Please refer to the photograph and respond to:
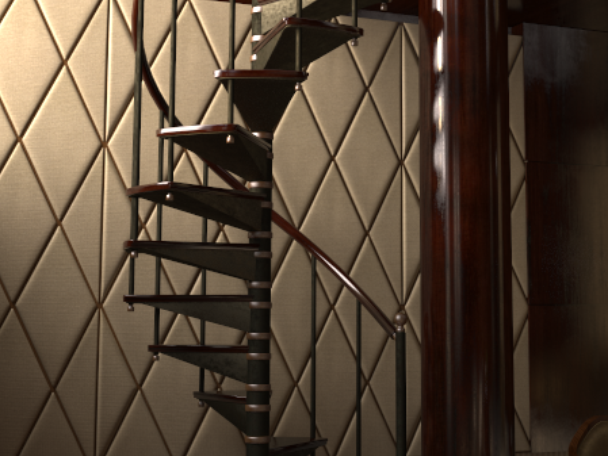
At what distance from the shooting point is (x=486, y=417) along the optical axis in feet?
12.7

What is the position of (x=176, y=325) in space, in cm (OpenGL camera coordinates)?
(-47, -36, -448)

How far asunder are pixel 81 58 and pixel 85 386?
118 cm

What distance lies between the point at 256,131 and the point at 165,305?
649 millimetres

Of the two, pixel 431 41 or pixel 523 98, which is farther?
pixel 523 98

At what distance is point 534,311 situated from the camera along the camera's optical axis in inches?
198

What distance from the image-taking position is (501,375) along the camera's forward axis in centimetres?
390

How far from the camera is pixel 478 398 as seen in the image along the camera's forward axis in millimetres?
3858

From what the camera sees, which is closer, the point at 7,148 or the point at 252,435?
the point at 252,435

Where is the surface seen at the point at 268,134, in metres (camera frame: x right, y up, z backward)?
(-0.12, 0.32, -4.05)

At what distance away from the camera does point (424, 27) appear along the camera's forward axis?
4.05 metres

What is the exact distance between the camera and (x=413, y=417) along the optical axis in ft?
15.8

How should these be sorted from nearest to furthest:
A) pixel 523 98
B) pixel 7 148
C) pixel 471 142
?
pixel 471 142, pixel 7 148, pixel 523 98

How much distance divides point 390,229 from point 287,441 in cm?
103

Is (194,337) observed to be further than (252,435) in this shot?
Yes

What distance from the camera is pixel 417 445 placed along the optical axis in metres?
4.80

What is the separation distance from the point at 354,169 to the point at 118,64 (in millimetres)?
1013

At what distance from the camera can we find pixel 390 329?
4.06 m

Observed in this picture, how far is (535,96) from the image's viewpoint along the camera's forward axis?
5.12 metres

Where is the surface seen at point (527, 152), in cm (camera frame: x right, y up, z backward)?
(96, 32, -508)

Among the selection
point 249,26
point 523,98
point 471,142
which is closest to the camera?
point 471,142

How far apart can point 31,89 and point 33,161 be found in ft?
0.85

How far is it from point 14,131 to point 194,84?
69 centimetres
